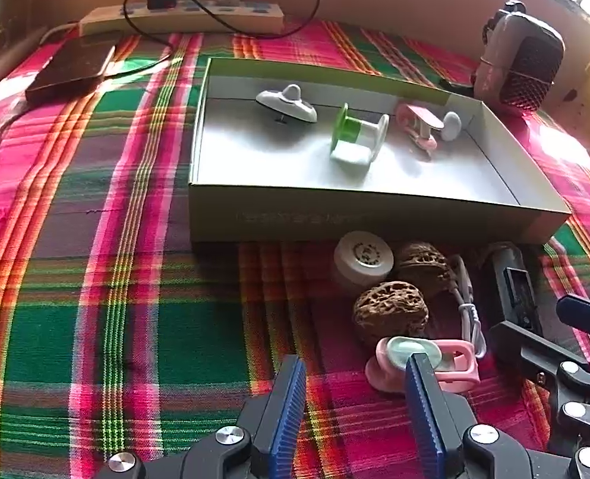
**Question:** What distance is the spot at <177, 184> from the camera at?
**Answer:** About 19.7 cm from the camera.

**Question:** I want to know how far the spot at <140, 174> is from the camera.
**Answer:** The spot at <140, 174> sits about 19.8 cm away.

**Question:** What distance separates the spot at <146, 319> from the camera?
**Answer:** I'd estimate 14.3 cm.

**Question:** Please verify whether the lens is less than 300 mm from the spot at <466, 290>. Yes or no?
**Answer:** Yes.

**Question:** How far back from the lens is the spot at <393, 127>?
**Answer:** That's 28.0 cm.

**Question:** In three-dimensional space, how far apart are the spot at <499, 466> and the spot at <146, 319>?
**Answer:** Best guess: 13.7 cm.

